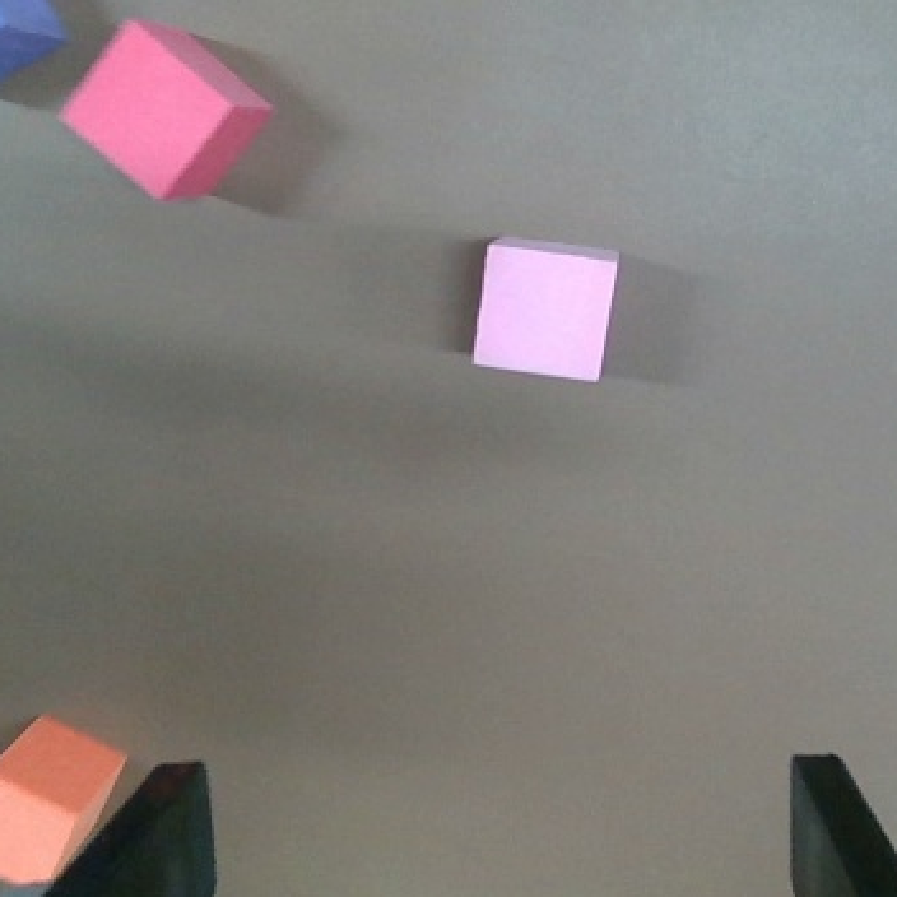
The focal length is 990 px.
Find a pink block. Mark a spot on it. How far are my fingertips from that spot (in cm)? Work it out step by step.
Where the fingertips would meet: at (504, 770), depth ~ 16.4 cm
Pink block: at (159, 103), depth ~ 45.4 cm
Forward = object depth - fingertip depth = 45.4 - 16.4 = 29.0 cm
Right of the fingertips ~ -17.9 cm
Down from the fingertips ~ -20.3 cm
Total distance = sqrt(forward**2 + right**2 + down**2) = sqrt(29.0**2 + (-17.9)**2 + (-20.3)**2) = 39.7 cm
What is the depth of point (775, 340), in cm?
52.7
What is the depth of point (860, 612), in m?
0.564
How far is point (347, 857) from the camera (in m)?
0.628
